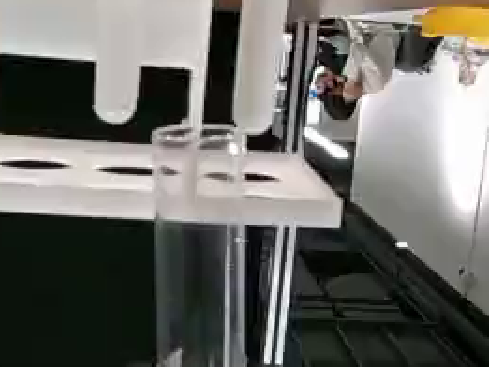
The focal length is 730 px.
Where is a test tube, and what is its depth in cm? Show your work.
Pixel: (197, 161)
Endpoints: (158, 365), (242, 366)
Size in pixels = √((242 − 158)² + (366 − 365)²) = 84 px
Real size ≈ 1.6 cm
Depth = focal length × real size ÷ size in pixels = 730 × 1.6 ÷ 84 = 13.9 cm
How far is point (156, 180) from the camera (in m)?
0.140
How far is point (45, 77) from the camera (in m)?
1.357
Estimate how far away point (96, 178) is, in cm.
17.4
